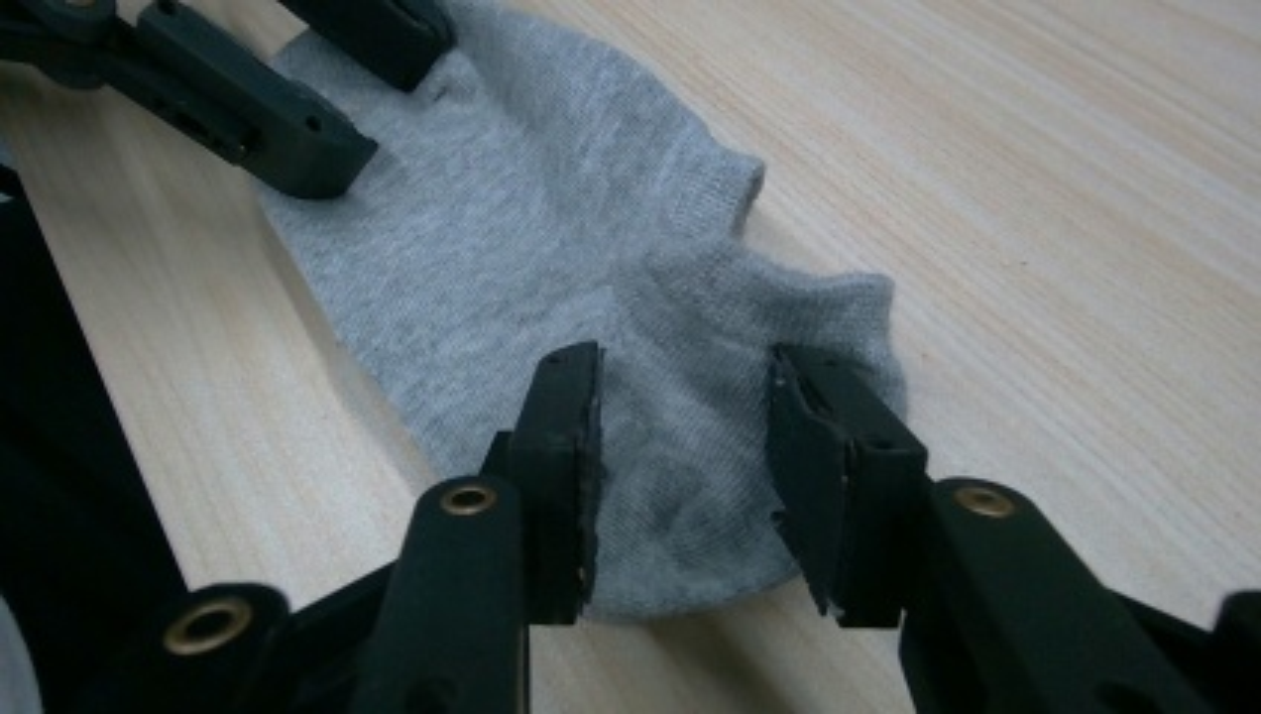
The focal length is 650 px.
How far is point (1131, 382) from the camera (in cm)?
11.8
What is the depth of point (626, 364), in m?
0.102
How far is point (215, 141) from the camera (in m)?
0.125
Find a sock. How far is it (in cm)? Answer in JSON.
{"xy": [527, 233], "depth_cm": 12.8}
